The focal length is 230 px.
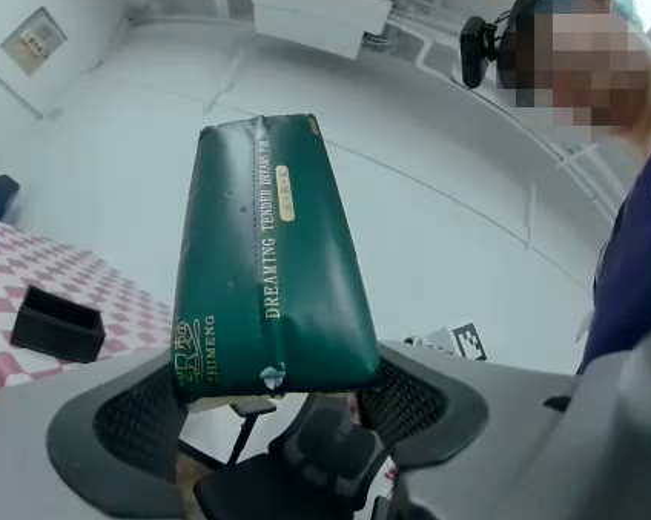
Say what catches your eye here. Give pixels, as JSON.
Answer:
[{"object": "container", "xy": [59, 325]}]

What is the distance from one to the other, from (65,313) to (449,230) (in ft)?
5.901

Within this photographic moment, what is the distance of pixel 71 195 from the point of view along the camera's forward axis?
3.411 ft

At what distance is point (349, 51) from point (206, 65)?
1193 mm

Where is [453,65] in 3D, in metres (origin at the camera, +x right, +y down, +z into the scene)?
(0.891, -1.190, 1.135)

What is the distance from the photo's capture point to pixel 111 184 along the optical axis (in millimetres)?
1117

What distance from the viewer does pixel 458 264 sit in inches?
55.04

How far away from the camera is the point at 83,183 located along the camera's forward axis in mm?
1072

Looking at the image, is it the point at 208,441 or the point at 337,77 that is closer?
the point at 208,441

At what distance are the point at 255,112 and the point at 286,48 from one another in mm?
831

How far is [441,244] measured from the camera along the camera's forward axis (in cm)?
139.8

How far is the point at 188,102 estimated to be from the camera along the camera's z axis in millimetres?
1290

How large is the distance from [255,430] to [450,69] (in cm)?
250.8

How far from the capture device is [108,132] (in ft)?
3.774

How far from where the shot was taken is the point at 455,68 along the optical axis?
1131 mm

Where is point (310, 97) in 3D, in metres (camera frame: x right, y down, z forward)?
(-0.062, -1.169, 1.433)

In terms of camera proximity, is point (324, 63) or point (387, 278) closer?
point (387, 278)
